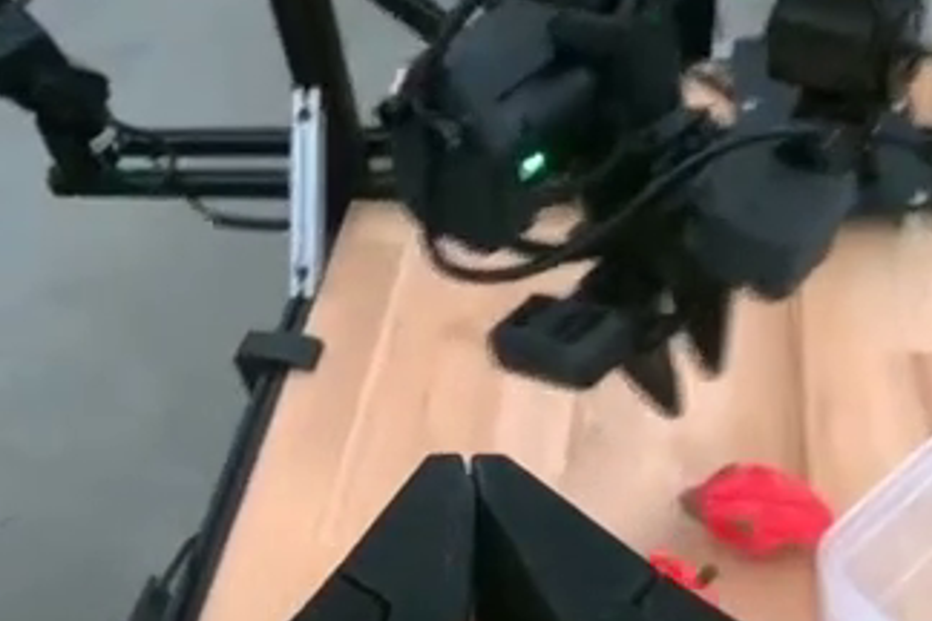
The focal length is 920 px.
What's the planar correction from the current tool axis to the red toy at pixel (763, 513)?
18.4 cm right and 20.1 cm down
How far should I advance the hand so its fingertips are level with the red toy at pixel (763, 513)?
~31.9 cm
